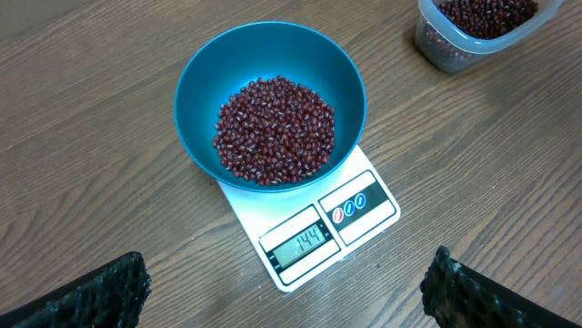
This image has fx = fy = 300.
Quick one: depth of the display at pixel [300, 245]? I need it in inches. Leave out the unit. 11.9
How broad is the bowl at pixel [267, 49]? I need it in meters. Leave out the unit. 0.168
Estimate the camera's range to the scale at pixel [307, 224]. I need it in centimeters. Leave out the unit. 30.8
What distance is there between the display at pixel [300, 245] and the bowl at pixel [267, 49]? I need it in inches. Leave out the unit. 8.1
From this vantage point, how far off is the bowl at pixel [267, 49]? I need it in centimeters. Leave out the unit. 30.9
